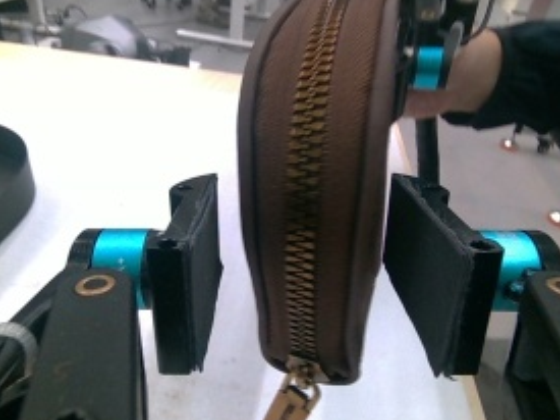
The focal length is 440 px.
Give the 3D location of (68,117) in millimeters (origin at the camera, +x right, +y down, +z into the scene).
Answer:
(-201, -88, 410)

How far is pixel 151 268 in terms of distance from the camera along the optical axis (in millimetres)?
78

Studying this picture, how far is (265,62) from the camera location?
0.273 ft

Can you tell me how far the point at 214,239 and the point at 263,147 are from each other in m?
0.025

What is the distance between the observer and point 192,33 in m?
2.608

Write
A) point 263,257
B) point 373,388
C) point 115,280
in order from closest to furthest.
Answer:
point 115,280, point 263,257, point 373,388

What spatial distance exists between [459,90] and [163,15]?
3012 millimetres

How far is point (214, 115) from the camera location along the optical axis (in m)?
0.450

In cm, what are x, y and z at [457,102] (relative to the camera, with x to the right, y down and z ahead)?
(12.6, -7.6, 31.9)

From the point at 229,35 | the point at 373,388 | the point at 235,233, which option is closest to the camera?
the point at 373,388

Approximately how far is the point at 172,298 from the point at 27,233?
0.246 m

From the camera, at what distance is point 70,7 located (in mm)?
2589

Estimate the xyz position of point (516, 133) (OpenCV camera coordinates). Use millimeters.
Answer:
(1121, -364, 2130)

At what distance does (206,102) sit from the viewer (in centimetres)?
47.2

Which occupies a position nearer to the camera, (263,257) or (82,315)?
(82,315)

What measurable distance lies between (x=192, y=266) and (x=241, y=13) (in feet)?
9.100

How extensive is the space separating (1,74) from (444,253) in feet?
1.759

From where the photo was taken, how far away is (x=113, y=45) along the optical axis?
1.799 meters

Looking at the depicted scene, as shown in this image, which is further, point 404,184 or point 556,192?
point 556,192

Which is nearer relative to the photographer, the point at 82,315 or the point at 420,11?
the point at 82,315

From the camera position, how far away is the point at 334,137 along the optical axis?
0.300 ft

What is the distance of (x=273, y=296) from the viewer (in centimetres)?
9.8

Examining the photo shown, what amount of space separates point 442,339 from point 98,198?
11.28 inches
